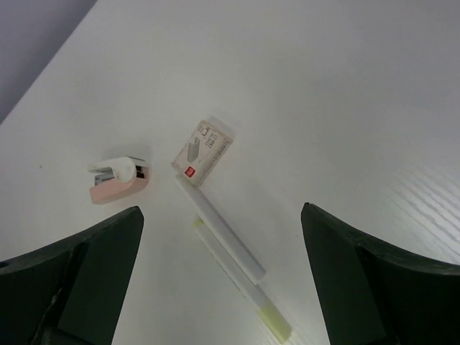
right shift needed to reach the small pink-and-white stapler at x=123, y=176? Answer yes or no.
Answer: no
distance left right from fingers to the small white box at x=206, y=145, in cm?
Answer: left by 1.6 cm
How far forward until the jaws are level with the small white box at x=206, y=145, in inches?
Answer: about 4.1 in
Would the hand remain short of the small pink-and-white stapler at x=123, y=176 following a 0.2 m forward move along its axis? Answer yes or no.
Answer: no
